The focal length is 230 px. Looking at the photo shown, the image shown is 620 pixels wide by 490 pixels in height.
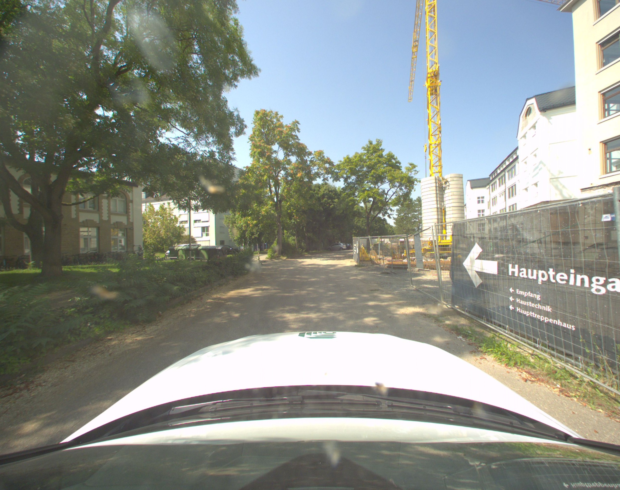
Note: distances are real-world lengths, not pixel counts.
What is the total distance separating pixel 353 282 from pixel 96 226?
2348 cm

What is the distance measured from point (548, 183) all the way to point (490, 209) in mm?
43440

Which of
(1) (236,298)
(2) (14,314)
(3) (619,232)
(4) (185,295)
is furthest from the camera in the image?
(1) (236,298)

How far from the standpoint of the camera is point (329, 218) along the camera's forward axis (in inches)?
1349

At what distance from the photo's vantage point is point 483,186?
67.9 meters

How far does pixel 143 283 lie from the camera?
4561mm

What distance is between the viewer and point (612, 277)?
231 centimetres

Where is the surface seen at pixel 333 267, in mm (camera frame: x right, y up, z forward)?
(1286, -1572, 15414)

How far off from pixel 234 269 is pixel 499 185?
228 ft

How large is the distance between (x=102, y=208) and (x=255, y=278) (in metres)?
19.4

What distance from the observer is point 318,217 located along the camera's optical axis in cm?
2810

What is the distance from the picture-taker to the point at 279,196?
973 inches

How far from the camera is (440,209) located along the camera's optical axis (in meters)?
18.3

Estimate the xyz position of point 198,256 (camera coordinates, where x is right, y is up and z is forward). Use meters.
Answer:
(-10.16, -1.11, 20.30)

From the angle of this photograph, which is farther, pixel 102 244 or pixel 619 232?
pixel 102 244

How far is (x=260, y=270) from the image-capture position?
46.3 feet

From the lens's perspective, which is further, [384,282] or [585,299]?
[384,282]

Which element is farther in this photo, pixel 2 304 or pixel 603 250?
pixel 2 304

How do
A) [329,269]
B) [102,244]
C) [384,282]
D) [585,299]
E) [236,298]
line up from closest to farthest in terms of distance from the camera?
[585,299] < [236,298] < [384,282] < [329,269] < [102,244]

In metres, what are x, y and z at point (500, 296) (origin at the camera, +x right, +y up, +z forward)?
(2.87, -0.80, 3.59)

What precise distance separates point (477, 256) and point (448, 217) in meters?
15.8

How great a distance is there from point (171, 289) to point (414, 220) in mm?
81370

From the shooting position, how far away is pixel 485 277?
13.4 ft
